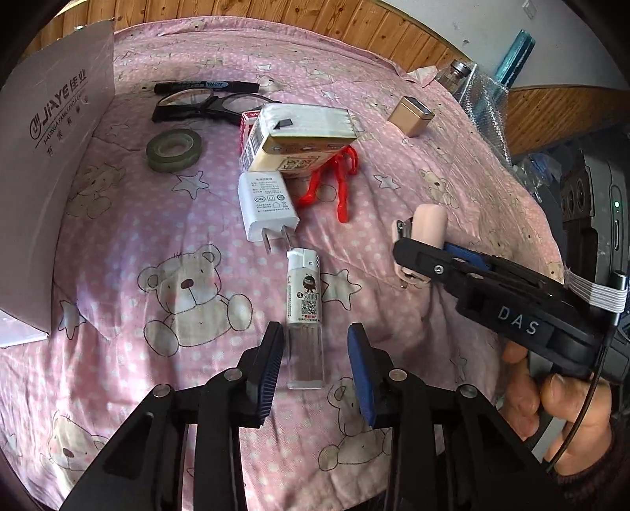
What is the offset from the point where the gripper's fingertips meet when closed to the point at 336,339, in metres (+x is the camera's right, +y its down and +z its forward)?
(0.013, 0.006, 0.000)

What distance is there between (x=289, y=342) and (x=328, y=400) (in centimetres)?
3.8

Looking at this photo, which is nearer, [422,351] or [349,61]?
[422,351]

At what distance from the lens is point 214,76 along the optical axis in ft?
0.755

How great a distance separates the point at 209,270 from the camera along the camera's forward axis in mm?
127

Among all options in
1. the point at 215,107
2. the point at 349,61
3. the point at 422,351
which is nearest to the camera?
the point at 422,351

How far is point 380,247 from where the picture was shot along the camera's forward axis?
0.175 metres

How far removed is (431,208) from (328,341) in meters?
0.112

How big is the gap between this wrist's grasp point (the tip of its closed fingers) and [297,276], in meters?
0.031

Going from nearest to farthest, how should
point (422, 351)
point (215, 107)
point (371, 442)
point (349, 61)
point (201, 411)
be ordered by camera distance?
point (201, 411), point (371, 442), point (422, 351), point (215, 107), point (349, 61)

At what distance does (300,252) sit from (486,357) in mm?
183

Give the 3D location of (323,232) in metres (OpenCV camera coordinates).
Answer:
(0.006, -0.024, 0.166)

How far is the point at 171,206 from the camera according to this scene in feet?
0.446

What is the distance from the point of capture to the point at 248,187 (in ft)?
0.457

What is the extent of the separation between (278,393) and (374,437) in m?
0.062

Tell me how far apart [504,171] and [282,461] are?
0.738 m

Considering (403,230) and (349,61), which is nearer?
(403,230)

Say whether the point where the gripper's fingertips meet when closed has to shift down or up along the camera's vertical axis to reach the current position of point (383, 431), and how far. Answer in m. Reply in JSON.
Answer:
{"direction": "down", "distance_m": 0.062}

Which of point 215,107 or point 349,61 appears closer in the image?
point 215,107

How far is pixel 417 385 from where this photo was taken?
69 millimetres

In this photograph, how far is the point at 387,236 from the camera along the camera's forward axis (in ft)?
0.604

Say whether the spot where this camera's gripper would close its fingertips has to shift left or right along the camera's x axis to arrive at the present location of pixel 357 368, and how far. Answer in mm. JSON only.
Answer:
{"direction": "right", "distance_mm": 18}

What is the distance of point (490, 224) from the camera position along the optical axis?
0.275 m

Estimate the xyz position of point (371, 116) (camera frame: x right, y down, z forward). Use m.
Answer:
(0.081, -0.215, 0.293)

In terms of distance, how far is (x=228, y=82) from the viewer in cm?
21.5

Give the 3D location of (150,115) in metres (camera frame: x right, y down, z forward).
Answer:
(-0.168, -0.155, 0.168)

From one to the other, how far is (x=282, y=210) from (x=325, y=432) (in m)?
0.126
